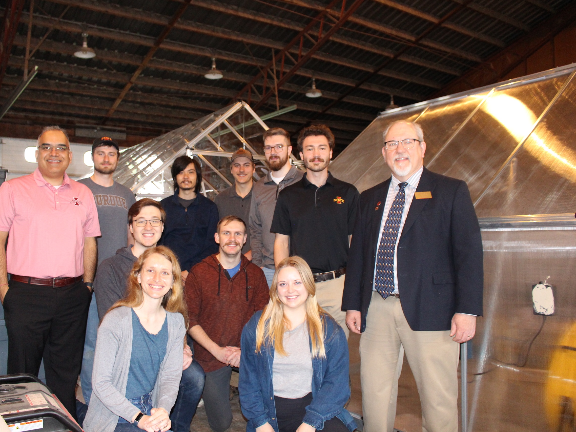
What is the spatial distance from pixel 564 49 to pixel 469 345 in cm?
1340

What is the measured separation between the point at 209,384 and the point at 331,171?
2.79 meters

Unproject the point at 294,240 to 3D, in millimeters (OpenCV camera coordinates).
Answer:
(47, 176, 3220)

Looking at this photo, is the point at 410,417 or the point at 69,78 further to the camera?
the point at 69,78

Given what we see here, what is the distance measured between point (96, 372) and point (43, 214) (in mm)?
1215

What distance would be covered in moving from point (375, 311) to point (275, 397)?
29.8 inches

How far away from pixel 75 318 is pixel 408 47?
12.5m

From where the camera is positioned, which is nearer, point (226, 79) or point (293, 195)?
point (293, 195)

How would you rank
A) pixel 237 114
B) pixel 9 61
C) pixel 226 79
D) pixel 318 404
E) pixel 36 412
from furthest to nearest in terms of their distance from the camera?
pixel 226 79 → pixel 9 61 → pixel 237 114 → pixel 318 404 → pixel 36 412

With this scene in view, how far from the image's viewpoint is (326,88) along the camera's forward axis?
1490 cm

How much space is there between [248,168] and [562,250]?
2646 mm

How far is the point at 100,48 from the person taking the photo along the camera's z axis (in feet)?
36.6

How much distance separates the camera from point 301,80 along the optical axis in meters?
14.3

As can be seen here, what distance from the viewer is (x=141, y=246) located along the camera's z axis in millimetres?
3085

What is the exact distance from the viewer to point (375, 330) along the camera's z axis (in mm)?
2681

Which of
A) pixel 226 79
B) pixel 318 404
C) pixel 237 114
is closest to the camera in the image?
pixel 318 404

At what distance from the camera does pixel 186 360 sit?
2.97 metres

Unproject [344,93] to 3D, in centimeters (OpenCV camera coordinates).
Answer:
(188, -408, 1510)

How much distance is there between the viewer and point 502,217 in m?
3.01

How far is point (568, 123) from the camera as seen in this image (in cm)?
346

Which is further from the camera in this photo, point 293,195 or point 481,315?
point 293,195

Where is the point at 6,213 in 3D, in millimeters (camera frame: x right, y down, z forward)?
(-1818, -17, 2911)

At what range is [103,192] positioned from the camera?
3657 mm
